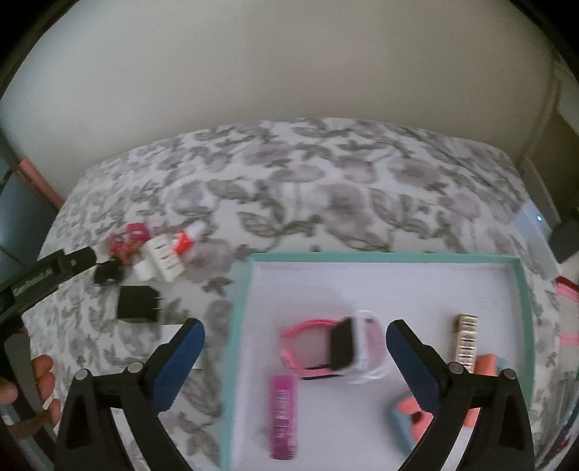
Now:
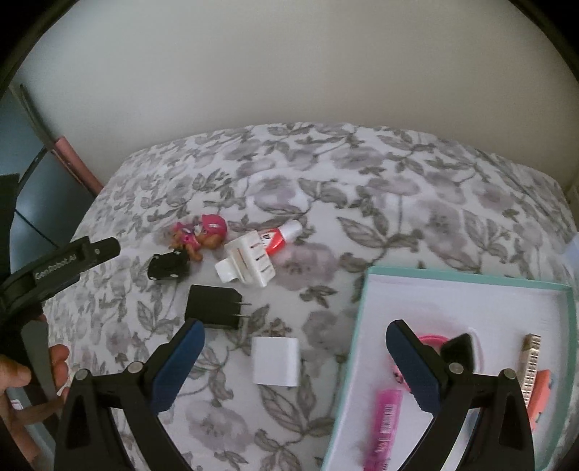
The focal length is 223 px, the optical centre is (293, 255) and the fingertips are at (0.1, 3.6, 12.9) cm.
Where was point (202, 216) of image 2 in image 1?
[128, 225]
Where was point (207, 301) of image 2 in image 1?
[132, 299]
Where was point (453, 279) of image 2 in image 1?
[353, 260]
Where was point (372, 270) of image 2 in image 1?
[254, 258]
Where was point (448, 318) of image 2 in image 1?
[348, 301]
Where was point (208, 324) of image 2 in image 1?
[134, 319]
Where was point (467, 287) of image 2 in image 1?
[373, 267]
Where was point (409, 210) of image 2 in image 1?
[308, 196]
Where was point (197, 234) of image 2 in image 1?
[126, 241]
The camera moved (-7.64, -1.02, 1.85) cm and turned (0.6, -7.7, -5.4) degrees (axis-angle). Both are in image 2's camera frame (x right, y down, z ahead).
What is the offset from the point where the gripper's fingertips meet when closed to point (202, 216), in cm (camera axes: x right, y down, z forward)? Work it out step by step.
Match in image 1: (128, 225)
Lens distortion: too large to triangulate
Depth ≈ 25.3 cm
Right of the camera ≈ -11.1 cm
Down from the camera ≈ -4.7 cm
Offset = (right, down, depth) - fingertips = (-11.1, -4.7, 25.3) - (0.1, 3.6, 12.9) = (-11.2, -8.3, 12.4) cm
Between the fingers? no
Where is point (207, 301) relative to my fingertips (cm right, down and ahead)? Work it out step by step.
Match in image 1: (132, 299)
Lens distortion: too large to triangulate
Depth ≈ 20.7 cm
Right of the camera ≈ -8.6 cm
Down from the camera ≈ 4.6 cm
Offset = (right, down, depth) - fingertips = (-8.6, 4.6, 20.7) - (0.1, 3.6, 12.9) = (-8.7, 1.0, 7.8) cm
Between the fingers? no
